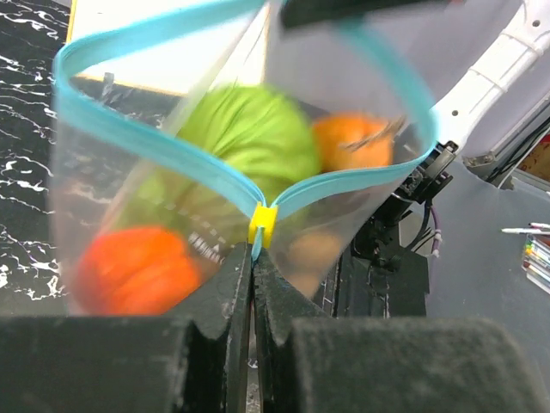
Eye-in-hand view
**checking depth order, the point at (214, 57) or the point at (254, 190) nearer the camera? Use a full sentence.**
Looking at the point at (214, 57) and the point at (254, 190), the camera sits closer to the point at (254, 190).

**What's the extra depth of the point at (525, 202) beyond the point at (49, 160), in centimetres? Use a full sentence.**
The range offset of the point at (525, 202) beyond the point at (49, 160) is 31.8 cm.

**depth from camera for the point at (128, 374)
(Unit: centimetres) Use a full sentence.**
In camera coordinates, the point at (128, 374) has a depth of 3.1 cm.

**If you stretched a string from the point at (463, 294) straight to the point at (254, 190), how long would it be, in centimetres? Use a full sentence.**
From the point at (463, 294) to the point at (254, 190) it is 48.0 cm.

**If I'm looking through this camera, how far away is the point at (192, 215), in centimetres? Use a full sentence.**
Measured from the camera, the point at (192, 215) is 16.2 cm away.

